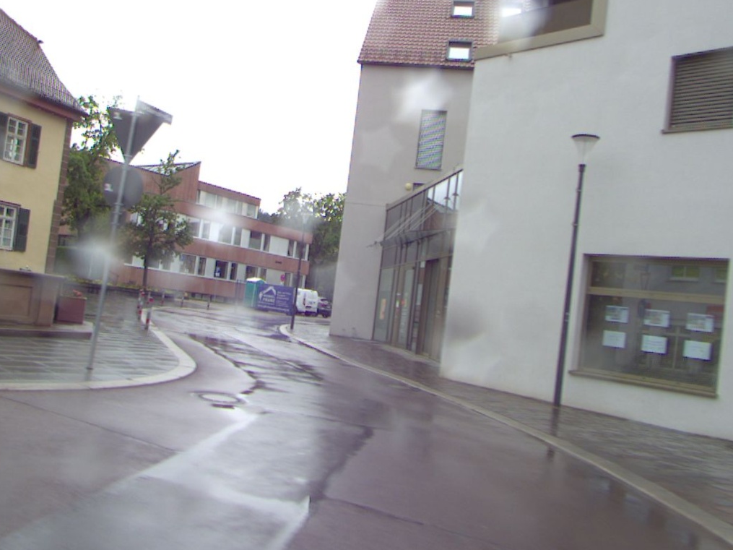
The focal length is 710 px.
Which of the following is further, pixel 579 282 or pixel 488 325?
pixel 488 325

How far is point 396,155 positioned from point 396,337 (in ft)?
25.7

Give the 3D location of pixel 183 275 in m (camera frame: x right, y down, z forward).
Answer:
(-15.83, 0.07, 60.05)

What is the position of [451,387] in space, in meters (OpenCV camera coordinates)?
(1.84, 2.41, 16.33)

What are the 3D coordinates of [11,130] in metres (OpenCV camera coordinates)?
(-14.68, -5.76, 27.80)

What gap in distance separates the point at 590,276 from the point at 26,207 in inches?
786

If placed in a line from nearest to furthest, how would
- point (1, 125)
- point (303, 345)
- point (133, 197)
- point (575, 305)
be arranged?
1. point (133, 197)
2. point (575, 305)
3. point (303, 345)
4. point (1, 125)

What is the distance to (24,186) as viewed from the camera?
81.6 feet

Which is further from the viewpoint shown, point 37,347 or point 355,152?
point 355,152

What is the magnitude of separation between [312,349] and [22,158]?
13.4 metres

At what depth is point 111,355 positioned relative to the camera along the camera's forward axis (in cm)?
1106

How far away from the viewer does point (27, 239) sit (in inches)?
988

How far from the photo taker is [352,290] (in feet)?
95.2

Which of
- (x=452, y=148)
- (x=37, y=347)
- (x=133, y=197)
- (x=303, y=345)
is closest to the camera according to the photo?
(x=133, y=197)

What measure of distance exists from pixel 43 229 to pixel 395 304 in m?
13.6

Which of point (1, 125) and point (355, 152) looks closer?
point (1, 125)

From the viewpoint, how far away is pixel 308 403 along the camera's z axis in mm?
9791

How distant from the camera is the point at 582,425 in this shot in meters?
14.4

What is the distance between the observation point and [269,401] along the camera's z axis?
9.29m

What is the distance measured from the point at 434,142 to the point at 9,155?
17607mm

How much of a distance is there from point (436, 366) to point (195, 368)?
26.7ft

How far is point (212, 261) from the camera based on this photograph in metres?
63.0

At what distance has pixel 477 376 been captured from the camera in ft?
52.4
